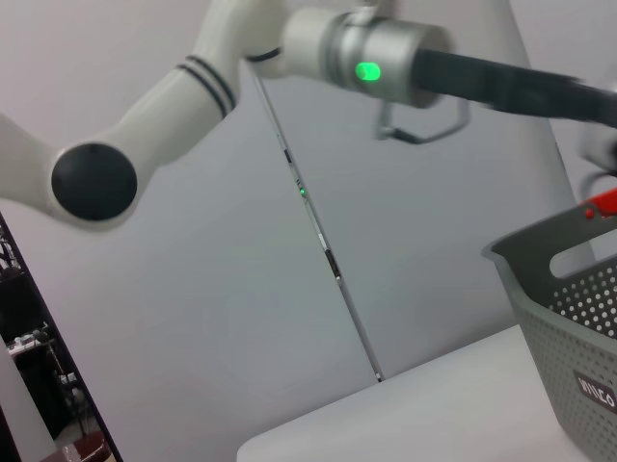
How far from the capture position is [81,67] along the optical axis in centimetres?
77.0

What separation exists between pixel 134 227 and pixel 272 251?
193 millimetres

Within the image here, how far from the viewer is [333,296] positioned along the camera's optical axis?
0.84 m

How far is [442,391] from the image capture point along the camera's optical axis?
736mm

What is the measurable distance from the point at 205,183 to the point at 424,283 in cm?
34.4

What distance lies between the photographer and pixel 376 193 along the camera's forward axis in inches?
32.61

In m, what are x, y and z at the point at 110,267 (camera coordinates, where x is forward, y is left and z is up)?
(0.818, 0.284, -0.047)

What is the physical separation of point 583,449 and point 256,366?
1.497 ft

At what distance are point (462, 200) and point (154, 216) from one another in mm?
435

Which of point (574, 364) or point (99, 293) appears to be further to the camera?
point (99, 293)

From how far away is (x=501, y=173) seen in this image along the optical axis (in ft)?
2.77

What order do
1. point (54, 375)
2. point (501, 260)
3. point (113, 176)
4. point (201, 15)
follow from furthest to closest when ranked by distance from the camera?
point (54, 375)
point (201, 15)
point (501, 260)
point (113, 176)

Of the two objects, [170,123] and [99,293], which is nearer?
[170,123]

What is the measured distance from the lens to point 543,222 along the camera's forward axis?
0.58 metres

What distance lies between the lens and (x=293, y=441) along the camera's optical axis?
30.21 inches

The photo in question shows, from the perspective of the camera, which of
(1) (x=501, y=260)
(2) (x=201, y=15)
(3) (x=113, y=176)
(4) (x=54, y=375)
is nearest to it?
(3) (x=113, y=176)

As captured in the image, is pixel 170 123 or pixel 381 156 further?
pixel 381 156

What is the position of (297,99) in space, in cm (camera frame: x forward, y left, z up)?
(80.1, 2.4, 18.4)

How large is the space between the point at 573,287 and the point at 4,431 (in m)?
0.76

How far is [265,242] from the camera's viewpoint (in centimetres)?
82.4

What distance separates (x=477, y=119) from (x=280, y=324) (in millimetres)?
405

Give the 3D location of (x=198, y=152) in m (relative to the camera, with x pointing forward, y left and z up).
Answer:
(0.801, 0.160, 0.111)

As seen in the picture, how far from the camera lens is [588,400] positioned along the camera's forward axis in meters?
0.46
